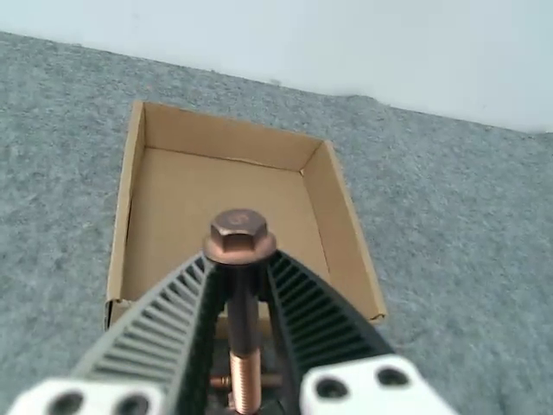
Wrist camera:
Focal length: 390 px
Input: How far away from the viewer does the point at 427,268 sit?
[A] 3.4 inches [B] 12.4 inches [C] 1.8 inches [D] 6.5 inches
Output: B
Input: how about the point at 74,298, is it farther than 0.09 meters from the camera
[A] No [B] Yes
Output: B
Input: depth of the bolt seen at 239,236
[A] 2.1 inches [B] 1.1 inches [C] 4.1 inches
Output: C
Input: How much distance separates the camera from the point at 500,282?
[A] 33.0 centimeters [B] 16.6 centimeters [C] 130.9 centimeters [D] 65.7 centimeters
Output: A
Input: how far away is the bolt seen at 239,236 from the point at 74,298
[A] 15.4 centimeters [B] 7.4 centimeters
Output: A
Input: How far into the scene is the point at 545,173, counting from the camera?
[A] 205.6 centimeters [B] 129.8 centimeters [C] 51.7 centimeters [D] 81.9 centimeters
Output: C
